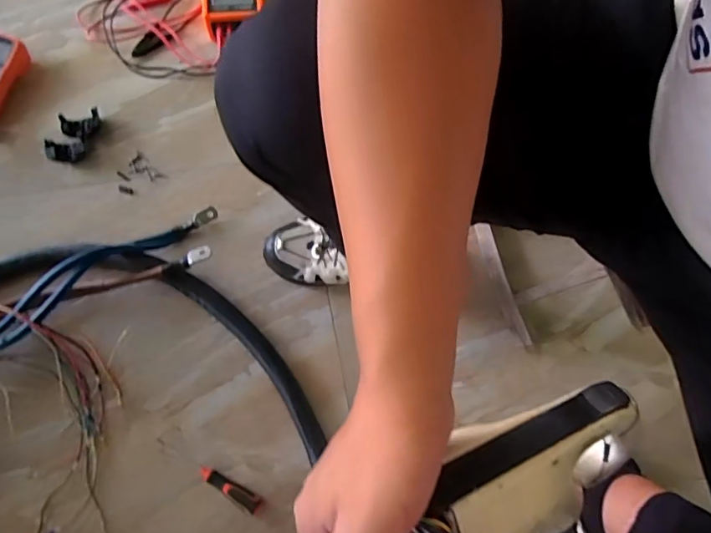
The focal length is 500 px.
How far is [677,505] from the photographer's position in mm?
504

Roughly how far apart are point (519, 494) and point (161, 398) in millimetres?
573

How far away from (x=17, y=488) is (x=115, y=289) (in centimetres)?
28.7

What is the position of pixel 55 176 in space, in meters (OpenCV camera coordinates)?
(-0.480, -0.144, 0.806)

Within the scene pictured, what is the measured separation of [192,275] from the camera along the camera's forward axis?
74.5 centimetres

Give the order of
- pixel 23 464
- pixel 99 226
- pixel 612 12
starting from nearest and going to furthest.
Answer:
pixel 612 12 → pixel 23 464 → pixel 99 226

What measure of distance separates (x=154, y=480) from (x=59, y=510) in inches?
4.83

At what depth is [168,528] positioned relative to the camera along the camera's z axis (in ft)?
2.189

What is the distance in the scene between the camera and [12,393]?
0.672 meters

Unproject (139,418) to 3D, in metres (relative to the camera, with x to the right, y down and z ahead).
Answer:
(-0.303, 0.213, 0.707)

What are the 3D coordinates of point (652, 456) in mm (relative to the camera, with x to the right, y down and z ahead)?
(439, 281, 745)

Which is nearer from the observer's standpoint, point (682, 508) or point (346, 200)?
point (346, 200)

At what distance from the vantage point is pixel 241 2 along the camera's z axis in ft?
2.778

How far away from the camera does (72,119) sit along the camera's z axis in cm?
84.2

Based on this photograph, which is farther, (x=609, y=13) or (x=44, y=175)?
(x=44, y=175)

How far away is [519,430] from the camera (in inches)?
12.07

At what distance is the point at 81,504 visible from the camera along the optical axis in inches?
26.26

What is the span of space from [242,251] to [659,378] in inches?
25.92

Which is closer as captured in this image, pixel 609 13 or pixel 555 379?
pixel 609 13

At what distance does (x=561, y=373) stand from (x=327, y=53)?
2.160 feet

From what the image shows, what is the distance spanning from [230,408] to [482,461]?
1.656ft

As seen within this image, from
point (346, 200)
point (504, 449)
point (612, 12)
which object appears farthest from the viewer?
point (612, 12)

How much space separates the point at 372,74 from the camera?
22.3 centimetres
